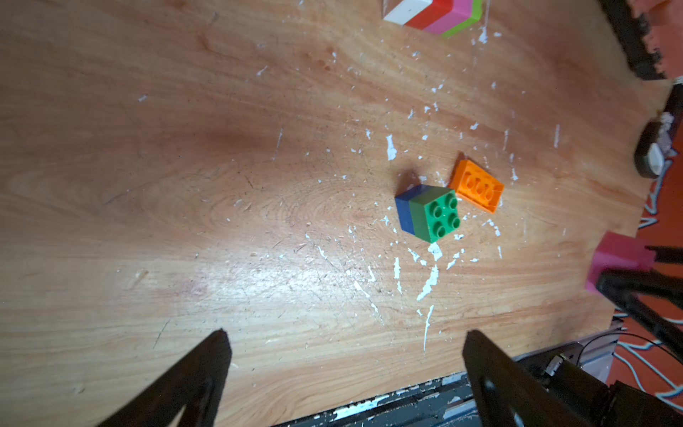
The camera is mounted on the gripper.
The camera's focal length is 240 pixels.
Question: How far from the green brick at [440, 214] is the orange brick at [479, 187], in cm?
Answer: Roughly 9.3 centimeters in a straight line.

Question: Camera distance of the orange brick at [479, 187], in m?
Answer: Roughly 0.244 meters.

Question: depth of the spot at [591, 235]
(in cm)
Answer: Roughly 39.2 centimeters from the viewpoint.

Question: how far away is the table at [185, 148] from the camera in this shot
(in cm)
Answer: Its depth is about 14.2 centimeters.

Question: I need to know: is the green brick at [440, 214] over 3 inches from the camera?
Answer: yes

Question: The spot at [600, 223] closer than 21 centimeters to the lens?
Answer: no

